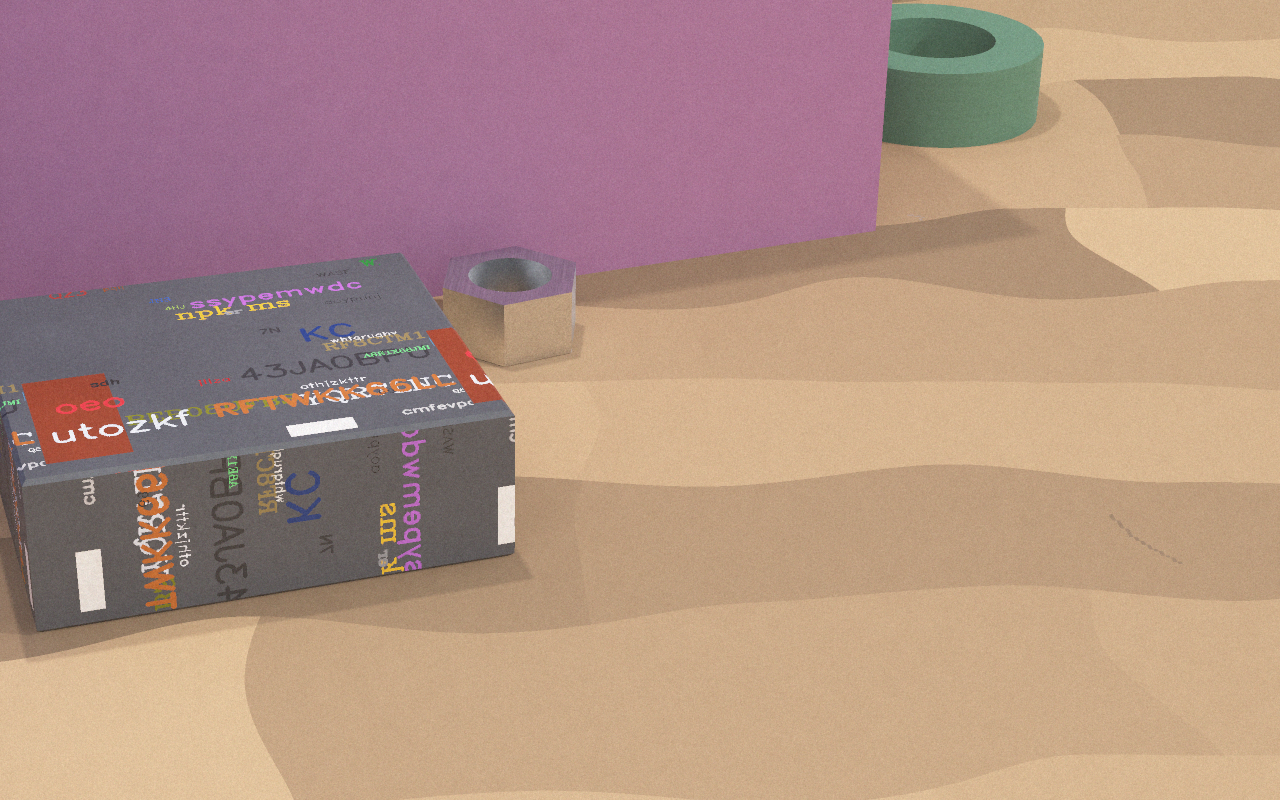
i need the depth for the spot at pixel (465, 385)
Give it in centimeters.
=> 40.7
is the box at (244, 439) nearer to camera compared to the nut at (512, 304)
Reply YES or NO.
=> YES
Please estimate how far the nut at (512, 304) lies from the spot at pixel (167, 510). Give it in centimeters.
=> 10.7
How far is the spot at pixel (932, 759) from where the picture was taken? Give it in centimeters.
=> 36.2
